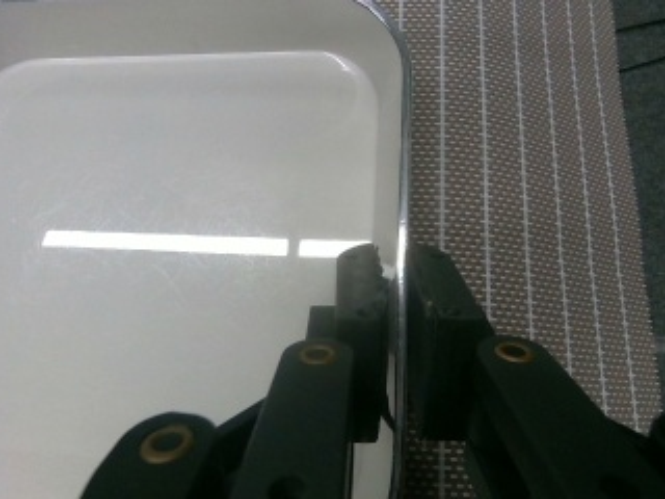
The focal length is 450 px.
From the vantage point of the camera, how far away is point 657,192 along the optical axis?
0.770 meters

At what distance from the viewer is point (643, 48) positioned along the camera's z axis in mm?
853

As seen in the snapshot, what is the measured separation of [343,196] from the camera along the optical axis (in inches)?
5.35

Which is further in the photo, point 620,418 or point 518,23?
point 518,23

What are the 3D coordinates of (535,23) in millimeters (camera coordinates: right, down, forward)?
(69, -77, 151)

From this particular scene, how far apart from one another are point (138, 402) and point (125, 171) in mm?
76

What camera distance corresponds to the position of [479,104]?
135 millimetres

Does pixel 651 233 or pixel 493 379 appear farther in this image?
pixel 651 233

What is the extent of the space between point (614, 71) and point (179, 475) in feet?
0.614

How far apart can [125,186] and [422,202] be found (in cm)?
9.7

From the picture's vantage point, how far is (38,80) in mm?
172

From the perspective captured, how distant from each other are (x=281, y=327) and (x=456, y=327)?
0.062 meters

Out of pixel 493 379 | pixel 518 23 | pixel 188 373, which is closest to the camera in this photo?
pixel 493 379

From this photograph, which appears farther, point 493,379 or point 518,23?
point 518,23

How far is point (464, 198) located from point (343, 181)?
36mm

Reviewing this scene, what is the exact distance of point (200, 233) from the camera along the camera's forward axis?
139 mm

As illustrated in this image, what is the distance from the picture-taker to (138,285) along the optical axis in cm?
13.6

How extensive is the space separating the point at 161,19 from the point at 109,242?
0.077 m

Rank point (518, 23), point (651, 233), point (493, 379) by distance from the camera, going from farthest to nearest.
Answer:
point (651, 233)
point (518, 23)
point (493, 379)

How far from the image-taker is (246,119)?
154 millimetres

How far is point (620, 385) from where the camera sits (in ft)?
0.418

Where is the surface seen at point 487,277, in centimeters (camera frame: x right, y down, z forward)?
(4.2, 0.8, 12.1)

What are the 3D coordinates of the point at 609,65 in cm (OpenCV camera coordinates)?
(10.2, -6.8, 16.2)
